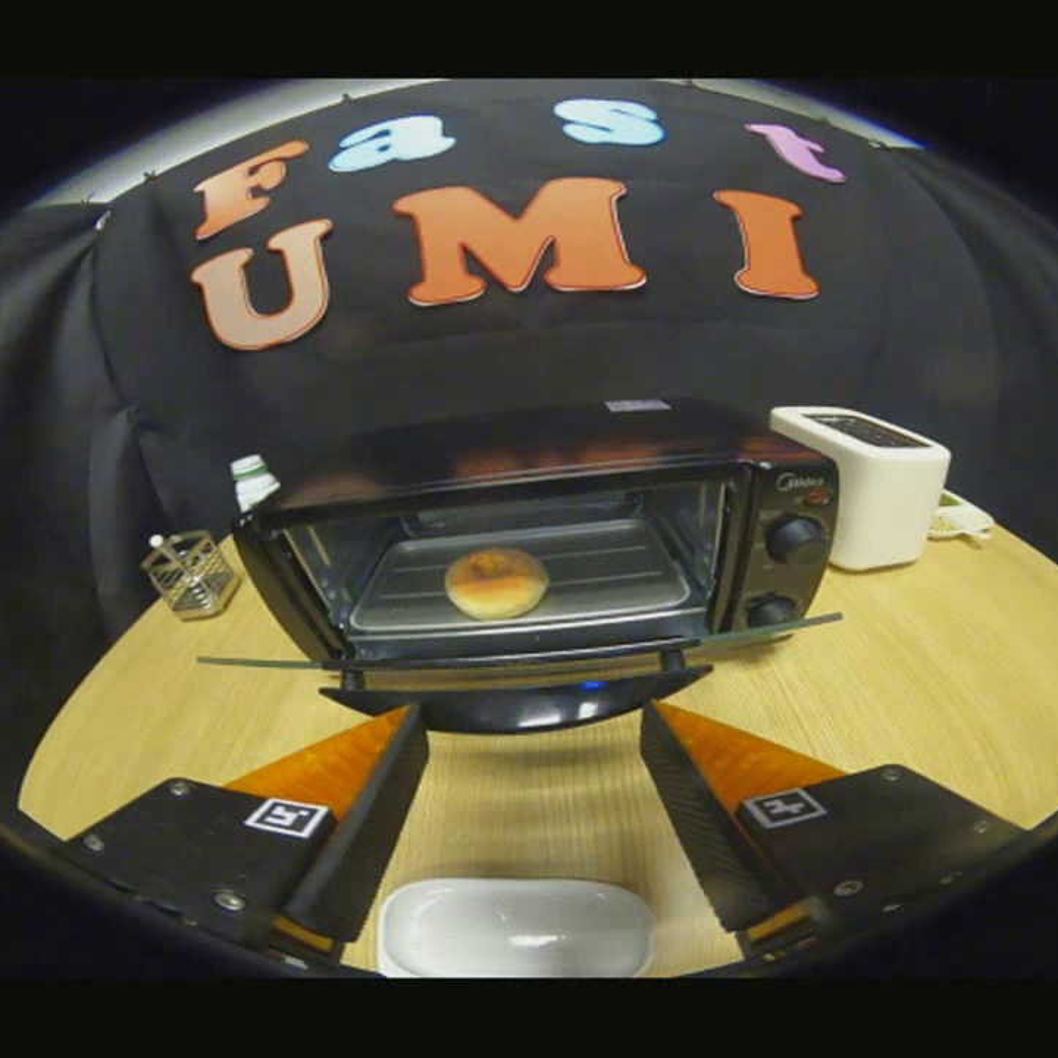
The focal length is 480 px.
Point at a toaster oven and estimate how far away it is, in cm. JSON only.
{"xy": [492, 479], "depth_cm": 27.1}
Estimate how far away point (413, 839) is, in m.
0.231
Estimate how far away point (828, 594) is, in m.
0.381
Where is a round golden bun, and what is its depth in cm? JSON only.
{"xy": [492, 578], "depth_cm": 32.6}
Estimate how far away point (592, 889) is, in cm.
18.7
